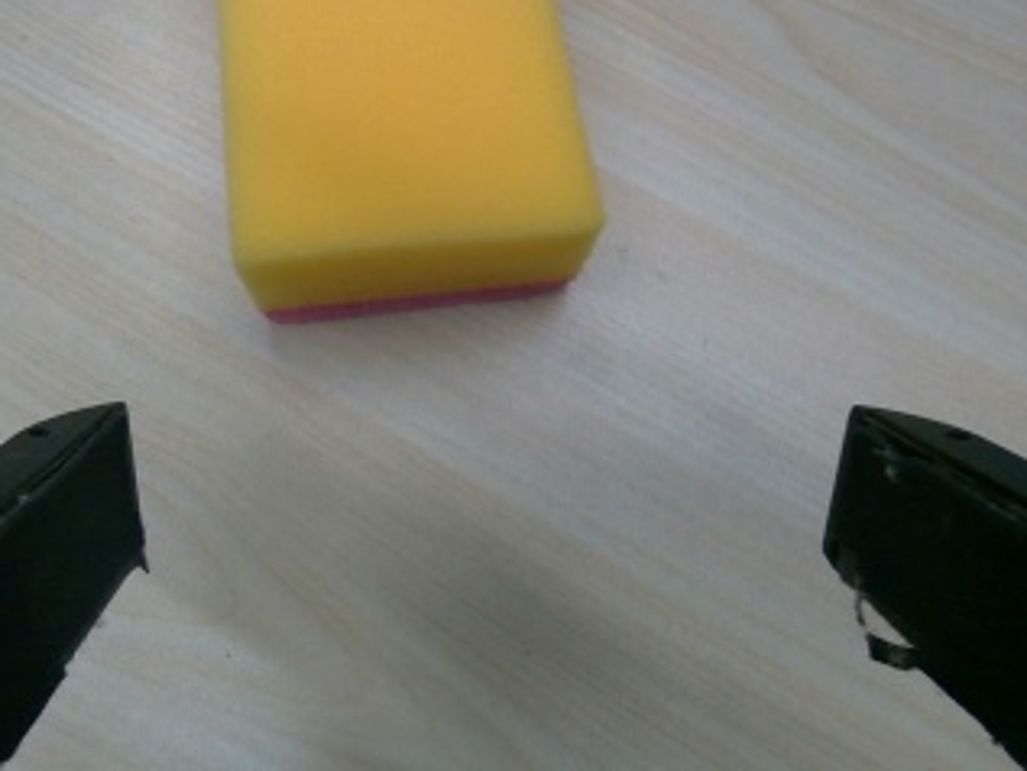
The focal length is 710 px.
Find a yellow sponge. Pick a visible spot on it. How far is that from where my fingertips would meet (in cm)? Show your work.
Where the fingertips would meet: at (472, 422), depth ≈ 11.2 cm
Yellow sponge: at (416, 192), depth ≈ 12.9 cm
Forward = object depth − fingertip depth = 12.9 − 11.2 = 1.7 cm
Right of the fingertips ≈ -0.9 cm
Down from the fingertips ≈ -4.1 cm
Total distance = √(forward² + right² + down²) = √(1.7² + (-0.9)² + (-4.1)²) = 4.5 cm
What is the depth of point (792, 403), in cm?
15.5
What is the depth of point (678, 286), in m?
0.161
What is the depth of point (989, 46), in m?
0.180
